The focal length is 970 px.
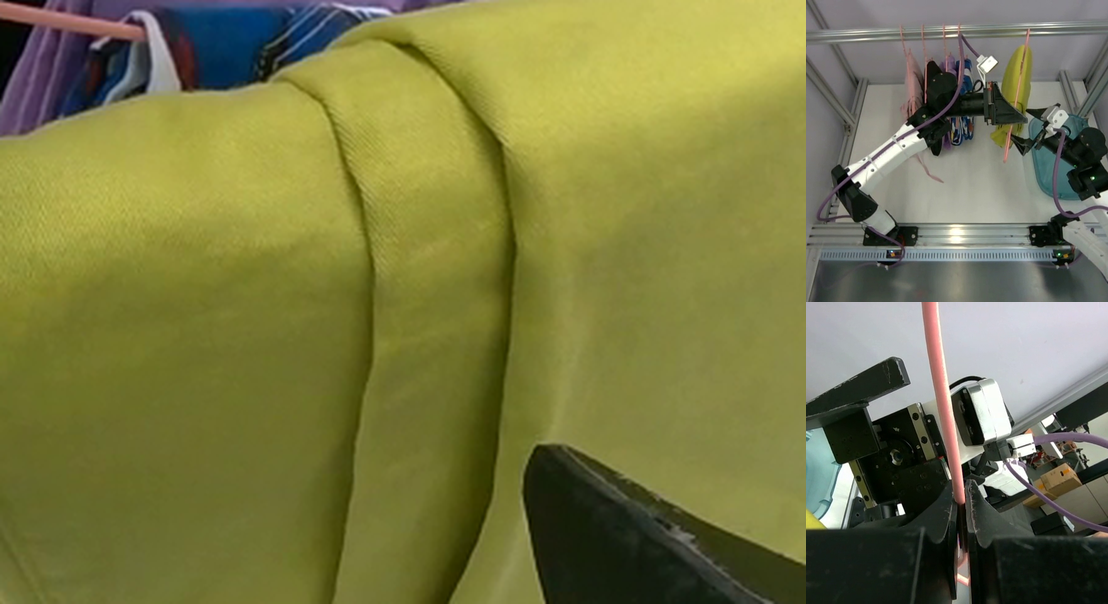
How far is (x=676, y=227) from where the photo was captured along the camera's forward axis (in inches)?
6.59

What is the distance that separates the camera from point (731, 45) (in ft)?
0.562

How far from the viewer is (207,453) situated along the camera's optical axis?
13.9 centimetres

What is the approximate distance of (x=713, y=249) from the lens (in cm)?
17.9

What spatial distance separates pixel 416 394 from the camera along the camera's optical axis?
0.151 meters

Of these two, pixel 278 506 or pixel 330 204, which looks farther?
pixel 278 506

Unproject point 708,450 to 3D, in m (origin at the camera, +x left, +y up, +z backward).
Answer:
(-0.067, -0.033, -0.224)

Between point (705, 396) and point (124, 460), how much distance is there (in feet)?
0.416

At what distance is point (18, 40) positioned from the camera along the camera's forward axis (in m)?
0.370

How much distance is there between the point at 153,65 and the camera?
306mm

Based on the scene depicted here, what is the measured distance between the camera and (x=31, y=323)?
11.3 cm

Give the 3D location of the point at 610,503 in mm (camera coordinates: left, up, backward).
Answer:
(-26, -26, -125)

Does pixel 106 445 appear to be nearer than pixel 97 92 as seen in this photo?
Yes

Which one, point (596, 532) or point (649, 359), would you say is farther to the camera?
point (649, 359)

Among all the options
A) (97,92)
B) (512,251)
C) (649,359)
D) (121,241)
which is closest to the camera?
(121,241)

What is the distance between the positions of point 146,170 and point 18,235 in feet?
0.064

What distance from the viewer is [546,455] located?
14.9 centimetres

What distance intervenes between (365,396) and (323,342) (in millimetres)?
13

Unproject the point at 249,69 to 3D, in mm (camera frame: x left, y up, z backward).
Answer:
(54, 80, -333)

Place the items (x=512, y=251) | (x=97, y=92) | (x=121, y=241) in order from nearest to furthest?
(x=121, y=241), (x=512, y=251), (x=97, y=92)

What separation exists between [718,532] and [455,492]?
0.198 ft

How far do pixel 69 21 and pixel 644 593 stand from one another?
264mm

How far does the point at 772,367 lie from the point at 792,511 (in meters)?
0.083
